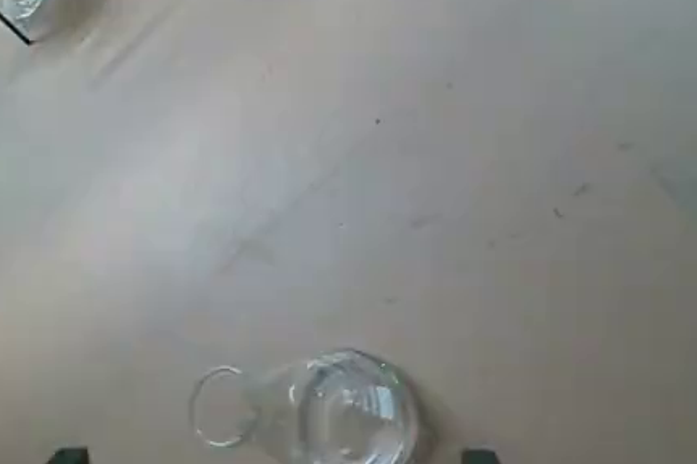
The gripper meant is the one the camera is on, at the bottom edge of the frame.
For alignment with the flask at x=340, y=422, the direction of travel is right.
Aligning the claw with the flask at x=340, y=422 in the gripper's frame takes 2.3 centimetres to the right and 9.2 centimetres down.
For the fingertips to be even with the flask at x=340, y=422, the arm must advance 23.5 centimetres.
